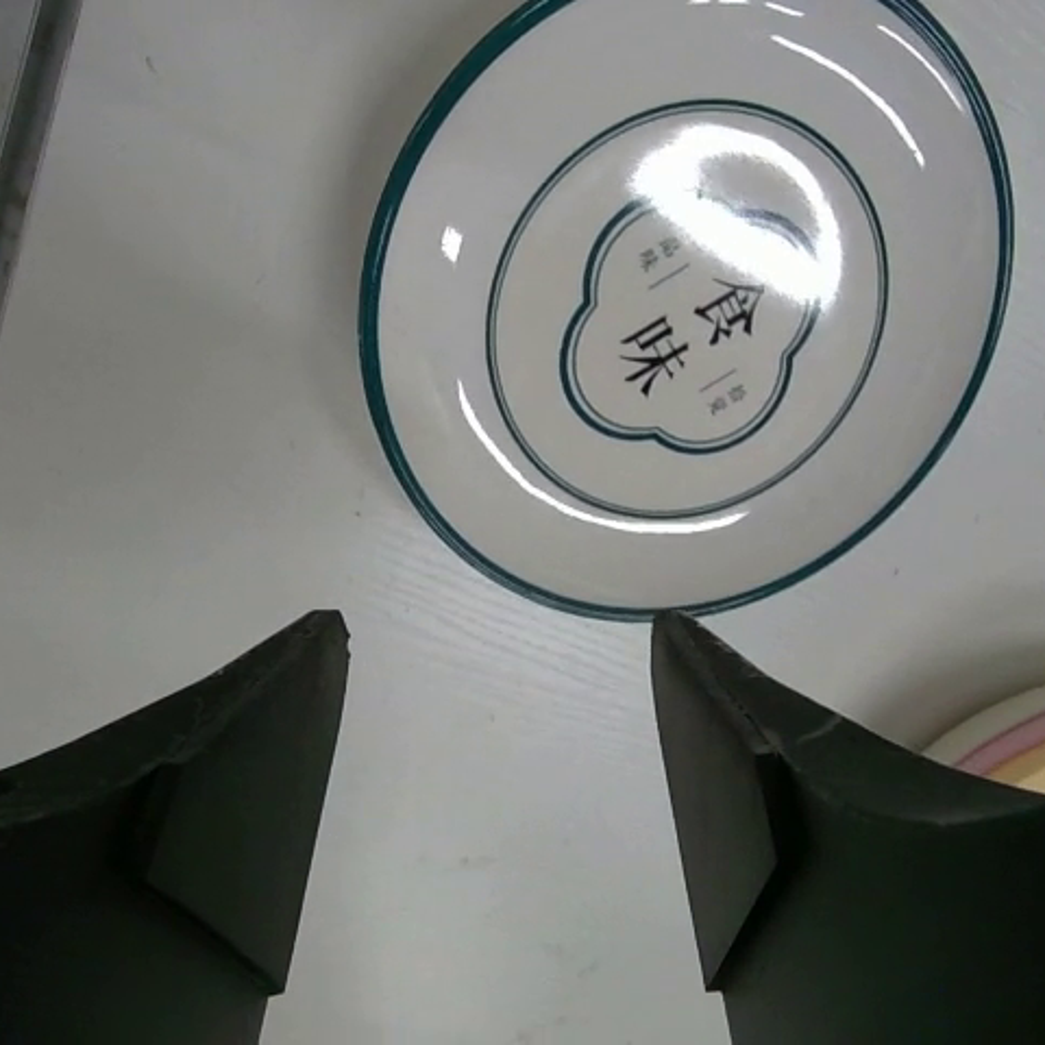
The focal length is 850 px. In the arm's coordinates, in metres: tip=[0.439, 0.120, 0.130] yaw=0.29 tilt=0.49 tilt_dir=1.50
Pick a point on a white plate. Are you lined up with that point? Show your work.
White plate: at (686, 281)
Where the gripper would land: (439, 443)
Error right in the picture ≈ 0.071 m
Error up in the picture ≈ 0.041 m
Picture right, in the arm's axes = (cos(yaw), sin(yaw)) = (cos(0.29), sin(0.29)) = (0.958, 0.286)
Picture up, in the arm's axes = (-sin(yaw), cos(yaw)) = (-0.286, 0.958)
Move = error right · picture right + error up · picture up = 0.071 · (0.958, 0.286) + 0.041 · (-0.286, 0.958) = (0.056, 0.060) m
Target = tip + move = (0.439, 0.120) + (0.056, 0.060) = (0.495, 0.180) m
Length of the move = √(0.056² + 0.060²) = 0.082 m
Lined up (within 0.02 m)? 0.082 ≥ 0.02, so no
